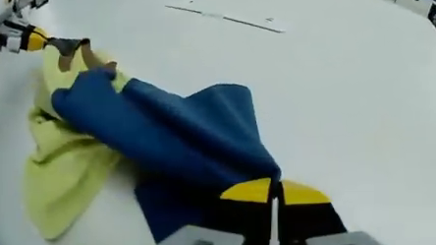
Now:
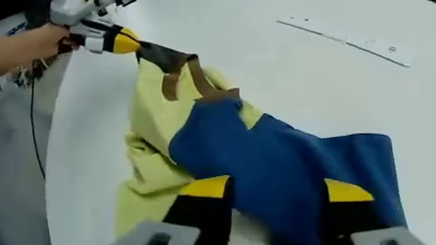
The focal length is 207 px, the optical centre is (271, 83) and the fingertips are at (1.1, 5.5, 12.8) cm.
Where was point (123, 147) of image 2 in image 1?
[26, 123]
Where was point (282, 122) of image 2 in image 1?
[146, 83]
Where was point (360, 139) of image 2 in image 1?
[218, 89]
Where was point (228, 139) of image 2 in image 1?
[100, 98]
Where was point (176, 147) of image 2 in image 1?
[57, 106]
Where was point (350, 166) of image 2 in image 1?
[206, 113]
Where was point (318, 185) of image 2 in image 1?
[170, 129]
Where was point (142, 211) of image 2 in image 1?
[40, 178]
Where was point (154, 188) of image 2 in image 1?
[47, 153]
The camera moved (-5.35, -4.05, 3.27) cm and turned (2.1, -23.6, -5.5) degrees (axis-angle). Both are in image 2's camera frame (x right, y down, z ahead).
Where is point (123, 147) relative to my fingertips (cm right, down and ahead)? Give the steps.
In image 1: (26, 123)
Lens distortion: too large to triangulate
Estimated depth ≈ 20.8 cm
Right of the camera ≈ -19.3 cm
Down from the camera ≈ 8.2 cm
From the fingertips = (right, down, depth) - fingertips = (-19.3, 8.2, 20.8) - (1.1, 5.5, 12.8) = (-20.4, 2.7, 8.0) cm
Would the fingertips close on that exact spot? no
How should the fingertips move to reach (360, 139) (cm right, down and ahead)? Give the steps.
In image 1: (218, 89)
Lens distortion: too large to triangulate
Estimated depth ≈ 18.9 cm
Right of the camera ≈ 8.9 cm
Down from the camera ≈ 5.5 cm
From the fingertips = (right, down, depth) - fingertips = (8.9, 5.5, 18.9) - (1.1, 5.5, 12.8) = (7.8, 0.0, 6.1) cm
Would the fingertips close on that exact spot? no
